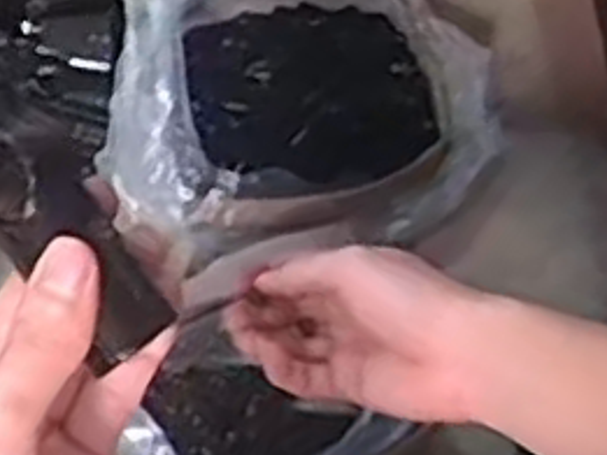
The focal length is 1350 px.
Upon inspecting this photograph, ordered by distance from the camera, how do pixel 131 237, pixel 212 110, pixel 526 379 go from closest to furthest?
1. pixel 131 237
2. pixel 526 379
3. pixel 212 110

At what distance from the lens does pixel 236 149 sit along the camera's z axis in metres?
0.915

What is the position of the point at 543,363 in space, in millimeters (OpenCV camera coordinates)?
(107, 61, 627)

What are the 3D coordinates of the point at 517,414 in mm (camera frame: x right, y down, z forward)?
(97, 86, 639)

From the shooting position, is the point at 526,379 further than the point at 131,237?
Yes

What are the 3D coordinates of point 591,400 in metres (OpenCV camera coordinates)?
(0.127, 0.076, 0.618)

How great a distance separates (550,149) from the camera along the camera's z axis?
3.247 feet

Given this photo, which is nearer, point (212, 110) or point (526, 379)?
point (526, 379)

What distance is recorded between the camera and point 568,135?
994mm

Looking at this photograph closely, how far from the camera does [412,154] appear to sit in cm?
92.5

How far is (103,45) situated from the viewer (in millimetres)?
943

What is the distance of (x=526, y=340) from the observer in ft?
2.071

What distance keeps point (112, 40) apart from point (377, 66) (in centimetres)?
18.8

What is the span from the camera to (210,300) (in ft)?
2.763

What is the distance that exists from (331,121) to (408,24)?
0.088 metres

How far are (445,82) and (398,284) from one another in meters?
0.318

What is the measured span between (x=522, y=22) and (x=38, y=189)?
2.285ft

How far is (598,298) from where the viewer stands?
3.177 feet

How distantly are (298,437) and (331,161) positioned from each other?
0.186 meters

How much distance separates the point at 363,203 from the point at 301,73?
116 millimetres

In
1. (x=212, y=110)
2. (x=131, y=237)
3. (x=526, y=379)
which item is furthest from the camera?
(x=212, y=110)

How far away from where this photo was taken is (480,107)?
0.946 m
